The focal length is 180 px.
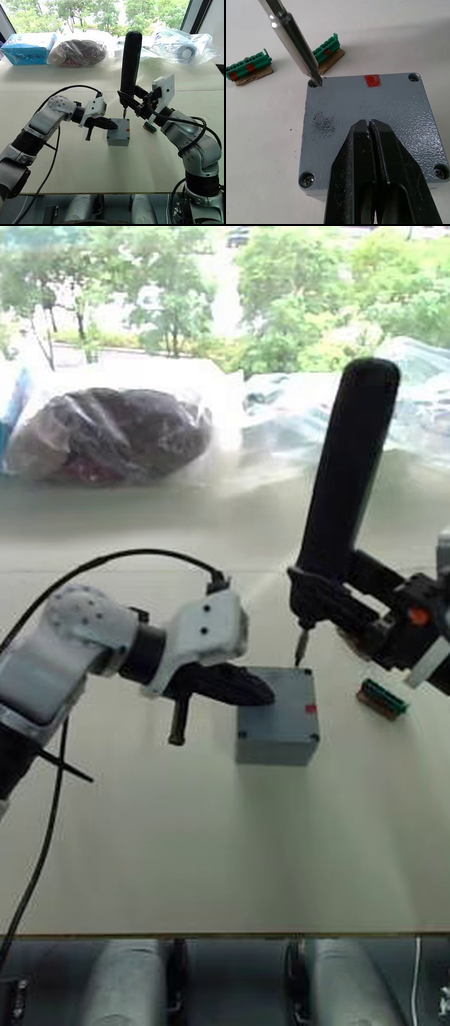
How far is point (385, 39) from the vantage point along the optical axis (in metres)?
0.226

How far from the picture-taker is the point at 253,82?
0.207 metres

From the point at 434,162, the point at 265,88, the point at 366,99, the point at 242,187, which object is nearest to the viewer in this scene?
the point at 434,162

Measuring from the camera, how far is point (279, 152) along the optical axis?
0.528ft

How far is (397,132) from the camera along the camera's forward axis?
0.101 metres

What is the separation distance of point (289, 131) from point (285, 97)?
4.0cm

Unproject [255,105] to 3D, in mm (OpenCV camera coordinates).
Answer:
(-83, -7, 191)

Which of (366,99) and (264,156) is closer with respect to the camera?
(366,99)

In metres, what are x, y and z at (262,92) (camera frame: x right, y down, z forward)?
(-0.080, -0.021, 0.199)

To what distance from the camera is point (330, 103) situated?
0.118 m

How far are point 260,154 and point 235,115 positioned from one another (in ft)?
0.175

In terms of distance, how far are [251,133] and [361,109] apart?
0.114 meters

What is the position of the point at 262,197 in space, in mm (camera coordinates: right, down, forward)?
(-57, 65, 143)

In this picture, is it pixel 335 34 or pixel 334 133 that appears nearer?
pixel 334 133

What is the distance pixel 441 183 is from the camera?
87 millimetres

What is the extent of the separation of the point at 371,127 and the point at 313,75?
43mm

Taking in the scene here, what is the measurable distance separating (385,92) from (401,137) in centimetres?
3.2

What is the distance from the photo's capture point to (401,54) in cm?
21.1

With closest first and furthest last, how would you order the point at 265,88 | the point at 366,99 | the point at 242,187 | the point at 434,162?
the point at 434,162, the point at 366,99, the point at 242,187, the point at 265,88

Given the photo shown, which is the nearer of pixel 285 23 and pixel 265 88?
pixel 285 23

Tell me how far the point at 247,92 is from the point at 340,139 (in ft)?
0.465

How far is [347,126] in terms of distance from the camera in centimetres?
10.8

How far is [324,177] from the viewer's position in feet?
0.306
